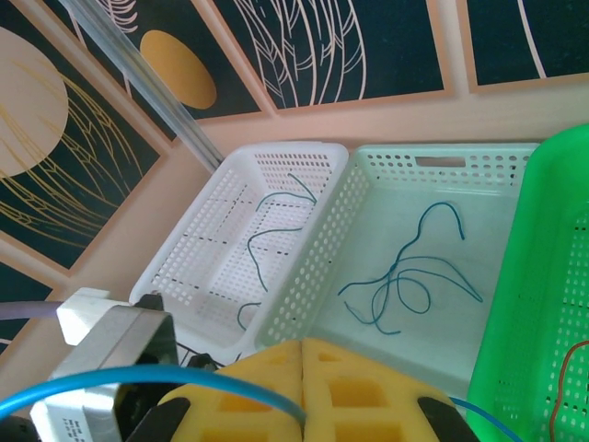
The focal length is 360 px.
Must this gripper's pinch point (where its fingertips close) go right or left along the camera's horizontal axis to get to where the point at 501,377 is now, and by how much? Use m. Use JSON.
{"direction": "right", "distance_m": 0.170}

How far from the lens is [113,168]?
75.2 cm

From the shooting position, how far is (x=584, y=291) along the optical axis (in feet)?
1.238

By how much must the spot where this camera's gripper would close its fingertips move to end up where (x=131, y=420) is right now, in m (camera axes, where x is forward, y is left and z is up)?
(0.025, 0.056, -0.030)

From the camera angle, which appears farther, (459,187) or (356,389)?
(459,187)

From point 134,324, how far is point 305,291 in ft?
1.233

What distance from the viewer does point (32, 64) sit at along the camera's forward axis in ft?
2.049

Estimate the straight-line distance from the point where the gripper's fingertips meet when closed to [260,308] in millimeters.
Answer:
356

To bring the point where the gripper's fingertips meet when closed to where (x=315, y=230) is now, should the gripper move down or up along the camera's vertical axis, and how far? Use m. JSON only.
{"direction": "up", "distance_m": 0.026}

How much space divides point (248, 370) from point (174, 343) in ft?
0.281

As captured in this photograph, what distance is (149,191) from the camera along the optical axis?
32.17 inches

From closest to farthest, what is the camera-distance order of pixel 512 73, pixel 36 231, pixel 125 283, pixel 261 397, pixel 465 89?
pixel 261 397 → pixel 512 73 → pixel 465 89 → pixel 36 231 → pixel 125 283

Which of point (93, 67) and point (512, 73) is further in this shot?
point (93, 67)

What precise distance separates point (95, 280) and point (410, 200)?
63.1 cm

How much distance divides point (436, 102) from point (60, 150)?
2.168 ft

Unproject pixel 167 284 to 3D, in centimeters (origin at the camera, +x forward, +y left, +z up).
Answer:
(60.5, 21.2, -9.9)

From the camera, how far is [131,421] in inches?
4.67

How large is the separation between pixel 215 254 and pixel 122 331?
0.548 meters

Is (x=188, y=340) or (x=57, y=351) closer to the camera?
(x=188, y=340)

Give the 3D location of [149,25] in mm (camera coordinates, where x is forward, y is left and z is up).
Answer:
(655, 263, 362)

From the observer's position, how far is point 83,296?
0.504 ft

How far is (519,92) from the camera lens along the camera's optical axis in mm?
460

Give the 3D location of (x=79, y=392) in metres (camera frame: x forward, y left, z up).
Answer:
(0.108, 0.064, -0.050)

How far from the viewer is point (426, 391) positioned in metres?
0.064

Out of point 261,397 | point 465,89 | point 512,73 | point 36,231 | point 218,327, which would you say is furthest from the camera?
point 36,231

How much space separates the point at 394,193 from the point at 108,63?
2.011ft

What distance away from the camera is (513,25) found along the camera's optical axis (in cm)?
40.3
